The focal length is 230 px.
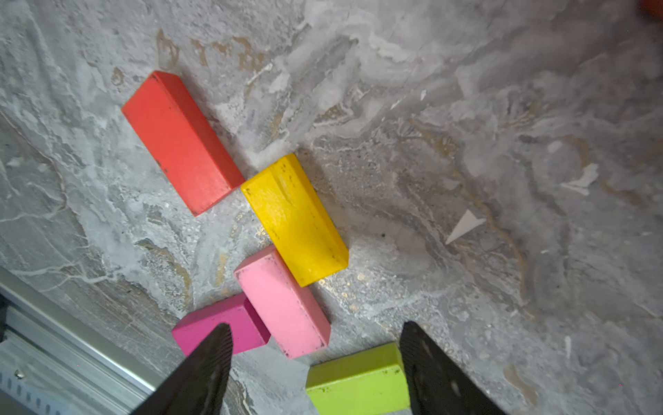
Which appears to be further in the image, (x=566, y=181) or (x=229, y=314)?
(x=229, y=314)

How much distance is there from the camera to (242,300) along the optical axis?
0.449 feet

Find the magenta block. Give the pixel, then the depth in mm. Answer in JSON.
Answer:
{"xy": [242, 329], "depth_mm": 137}

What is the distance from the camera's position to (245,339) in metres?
0.139

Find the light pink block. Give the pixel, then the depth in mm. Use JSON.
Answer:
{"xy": [283, 301], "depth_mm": 126}

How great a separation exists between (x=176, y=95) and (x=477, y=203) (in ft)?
0.495

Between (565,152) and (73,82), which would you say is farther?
(73,82)

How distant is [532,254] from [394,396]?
0.101 meters

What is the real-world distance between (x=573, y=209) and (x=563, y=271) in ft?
0.096

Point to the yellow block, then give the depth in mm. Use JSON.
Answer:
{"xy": [294, 218], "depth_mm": 113}

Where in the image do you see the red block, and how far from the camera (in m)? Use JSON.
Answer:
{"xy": [181, 143], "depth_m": 0.113}

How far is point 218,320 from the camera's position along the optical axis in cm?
13.9

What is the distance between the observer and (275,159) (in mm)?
122

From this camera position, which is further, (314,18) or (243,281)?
(243,281)

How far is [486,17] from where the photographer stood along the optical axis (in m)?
0.091

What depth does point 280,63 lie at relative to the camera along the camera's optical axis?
0.109m

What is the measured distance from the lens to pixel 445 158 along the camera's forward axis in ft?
0.353

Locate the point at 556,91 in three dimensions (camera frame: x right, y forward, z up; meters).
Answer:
(0.097, 0.094, 0.043)

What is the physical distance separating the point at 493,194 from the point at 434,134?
3.9cm

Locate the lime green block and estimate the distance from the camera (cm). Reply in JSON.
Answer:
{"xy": [359, 381], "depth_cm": 13.2}

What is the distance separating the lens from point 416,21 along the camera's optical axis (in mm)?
96

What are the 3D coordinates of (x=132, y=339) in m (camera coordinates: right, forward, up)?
(-0.142, 0.178, -0.096)
